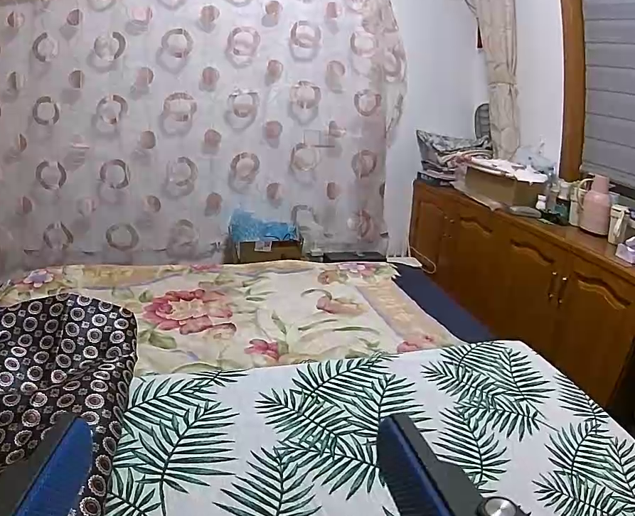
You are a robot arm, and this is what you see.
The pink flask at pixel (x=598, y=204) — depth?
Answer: 153.2 centimeters
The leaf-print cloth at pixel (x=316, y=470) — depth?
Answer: 32.5 centimeters
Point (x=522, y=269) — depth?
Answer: 165.7 centimeters
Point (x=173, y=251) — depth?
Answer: 206.2 centimeters
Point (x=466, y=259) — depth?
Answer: 202.0 centimeters
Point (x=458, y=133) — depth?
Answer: 240.3 centimeters
